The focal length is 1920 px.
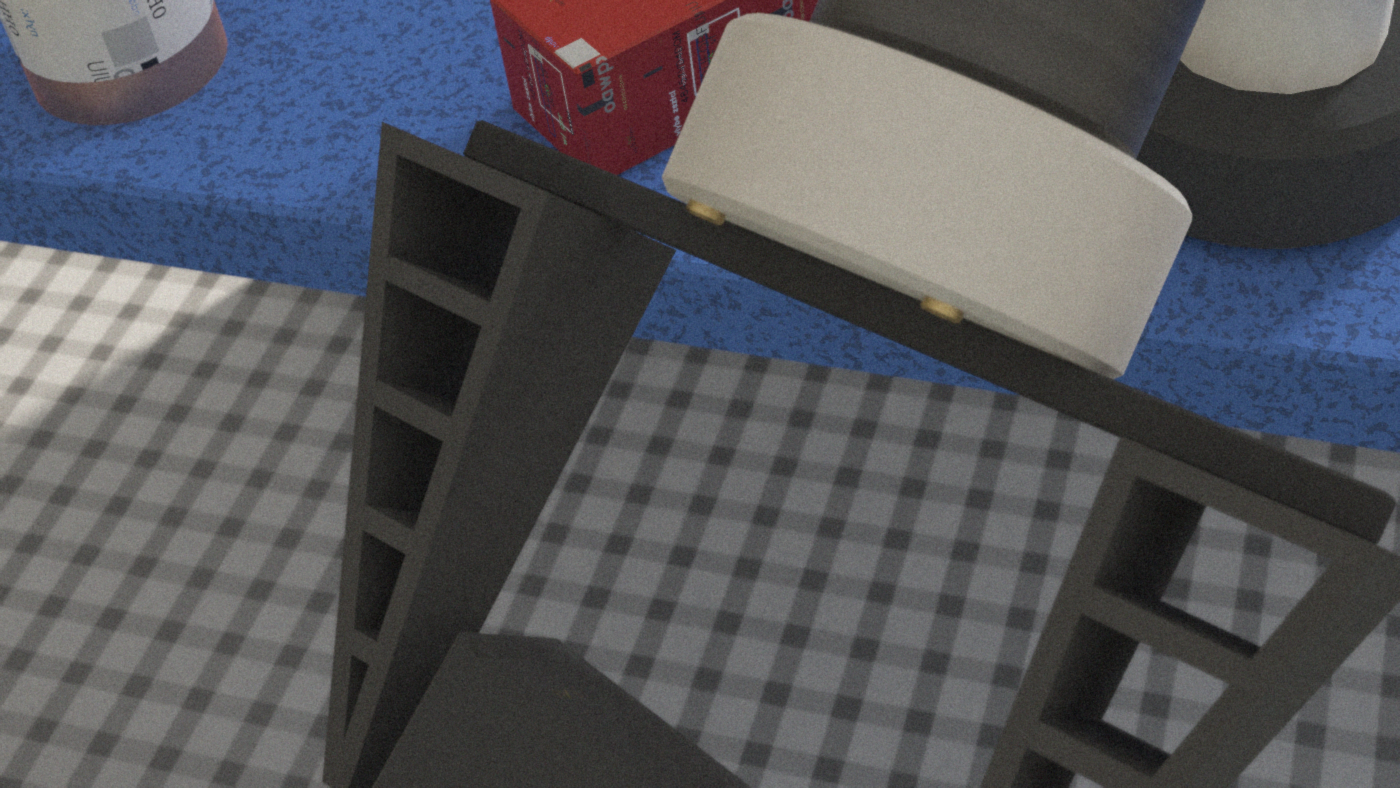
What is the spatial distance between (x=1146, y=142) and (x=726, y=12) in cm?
11.2

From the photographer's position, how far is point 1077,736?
0.217 m

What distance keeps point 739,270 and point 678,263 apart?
223 millimetres

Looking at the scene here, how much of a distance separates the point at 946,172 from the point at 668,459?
4.285ft

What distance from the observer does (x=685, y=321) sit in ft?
1.601

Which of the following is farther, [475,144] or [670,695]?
[670,695]

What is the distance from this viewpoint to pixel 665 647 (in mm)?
1394

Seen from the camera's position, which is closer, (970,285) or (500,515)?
(970,285)

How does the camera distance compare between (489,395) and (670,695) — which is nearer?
(489,395)

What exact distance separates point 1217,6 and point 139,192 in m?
0.282

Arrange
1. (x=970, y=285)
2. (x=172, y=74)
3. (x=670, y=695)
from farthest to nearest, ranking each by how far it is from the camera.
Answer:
(x=670, y=695) > (x=172, y=74) > (x=970, y=285)

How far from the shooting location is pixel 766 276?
0.823ft

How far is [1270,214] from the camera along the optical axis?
444 millimetres

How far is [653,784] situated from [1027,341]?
0.071 m

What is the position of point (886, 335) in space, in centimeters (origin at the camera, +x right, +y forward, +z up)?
(2.3, 24.2, 0.7)

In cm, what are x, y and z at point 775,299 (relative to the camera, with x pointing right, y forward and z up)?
(1.9, 47.2, 2.3)

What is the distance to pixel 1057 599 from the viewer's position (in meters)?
0.216

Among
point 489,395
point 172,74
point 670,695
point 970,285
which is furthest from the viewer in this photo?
point 670,695

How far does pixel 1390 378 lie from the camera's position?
1.413 ft

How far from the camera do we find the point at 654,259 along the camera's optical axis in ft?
0.916

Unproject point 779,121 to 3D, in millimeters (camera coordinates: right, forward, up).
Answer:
(9, 222, 31)

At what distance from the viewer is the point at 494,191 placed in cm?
25.6

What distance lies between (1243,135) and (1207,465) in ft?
0.759
